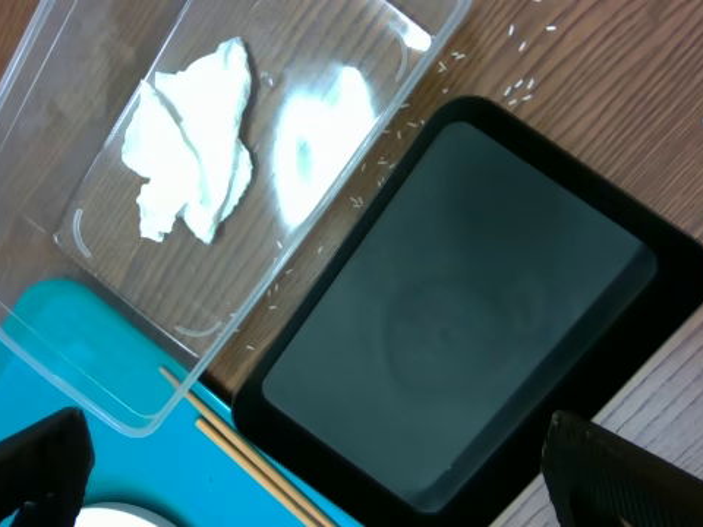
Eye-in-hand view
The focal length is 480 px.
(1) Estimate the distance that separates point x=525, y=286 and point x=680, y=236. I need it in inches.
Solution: roughly 3.8 in
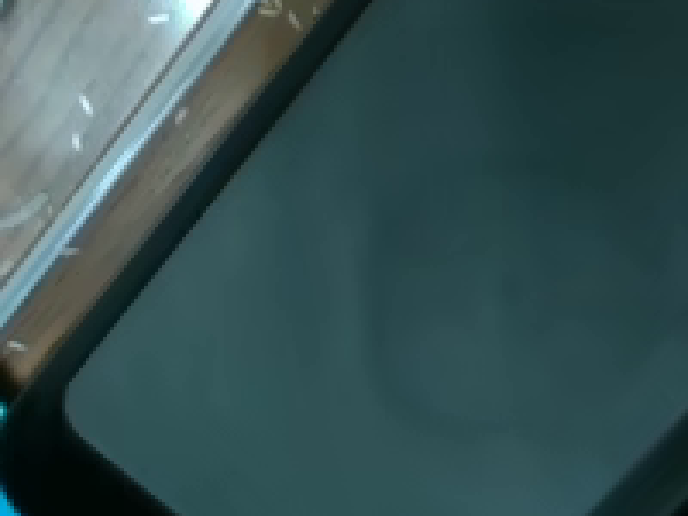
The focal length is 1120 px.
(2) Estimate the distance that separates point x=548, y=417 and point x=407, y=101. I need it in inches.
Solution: roughly 4.1 in
